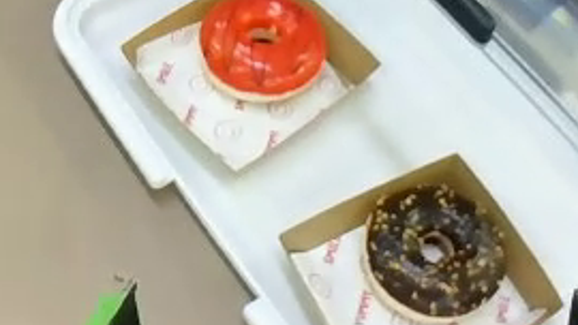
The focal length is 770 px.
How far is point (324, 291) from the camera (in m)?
0.479
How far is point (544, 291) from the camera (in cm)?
48.1
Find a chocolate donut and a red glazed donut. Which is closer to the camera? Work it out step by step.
Chocolate donut: at (435, 249), depth: about 48.8 cm
Red glazed donut: at (264, 45), depth: about 54.8 cm
Depths: 48.8 < 54.8
Closer to the camera: chocolate donut
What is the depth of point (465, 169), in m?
0.516
